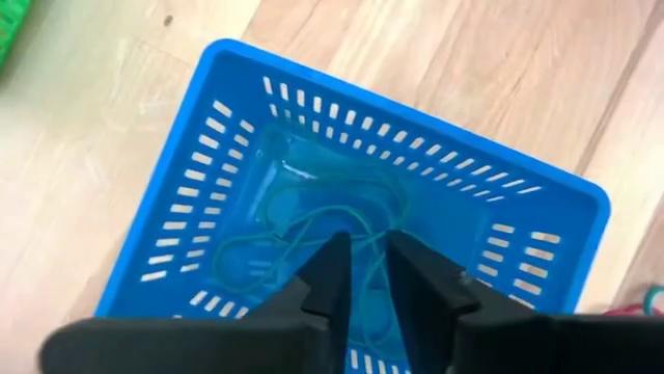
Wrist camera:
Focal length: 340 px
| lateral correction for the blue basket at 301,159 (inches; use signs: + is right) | -1.1 |
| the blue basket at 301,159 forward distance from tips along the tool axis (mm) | 67 |
